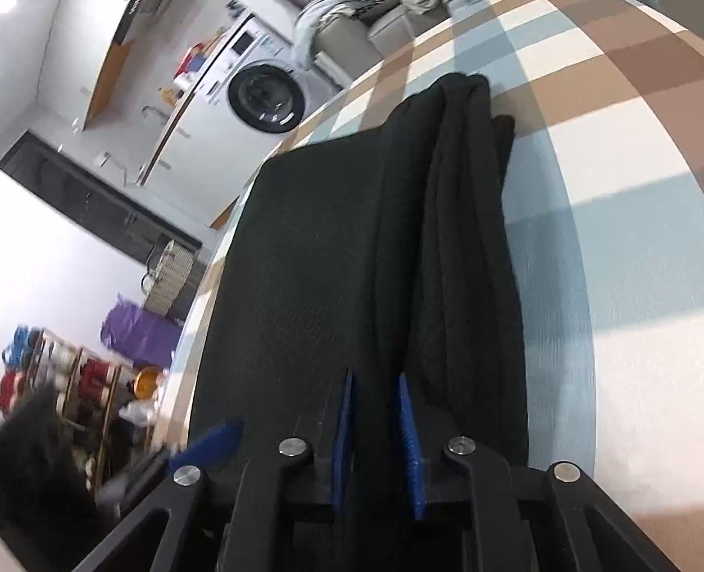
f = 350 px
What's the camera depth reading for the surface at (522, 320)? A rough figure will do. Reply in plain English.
Roughly 12 centimetres from the viewpoint.
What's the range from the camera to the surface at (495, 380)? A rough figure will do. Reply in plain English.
Around 11 centimetres.
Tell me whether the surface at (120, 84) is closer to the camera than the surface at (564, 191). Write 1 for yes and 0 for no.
0
